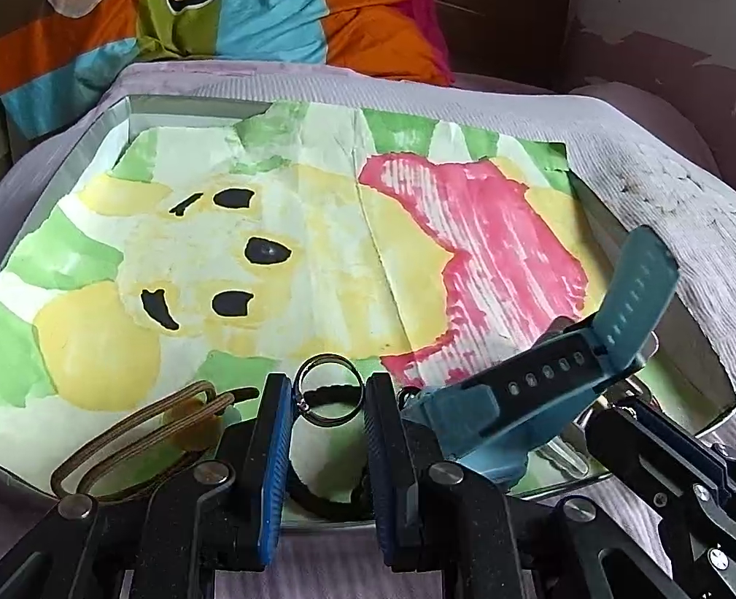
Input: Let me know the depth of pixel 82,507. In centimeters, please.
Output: 6.2 centimeters
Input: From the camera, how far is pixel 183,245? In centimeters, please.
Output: 20.1 centimeters
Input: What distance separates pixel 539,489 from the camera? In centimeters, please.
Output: 15.8 centimeters
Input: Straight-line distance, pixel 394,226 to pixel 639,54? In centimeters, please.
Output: 145.8 centimeters
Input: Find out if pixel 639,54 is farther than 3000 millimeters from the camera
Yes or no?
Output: No
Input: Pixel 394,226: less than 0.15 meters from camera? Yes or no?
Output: No
